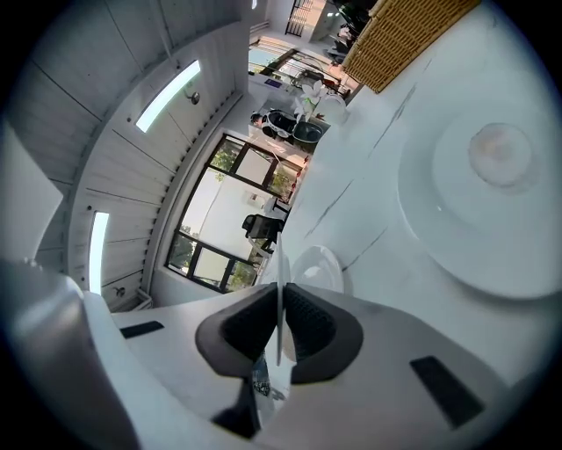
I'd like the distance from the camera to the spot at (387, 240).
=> 0.10 metres.
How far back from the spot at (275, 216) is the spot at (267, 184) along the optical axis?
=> 0.71 metres.
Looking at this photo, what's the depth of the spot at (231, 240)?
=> 2.95 metres.
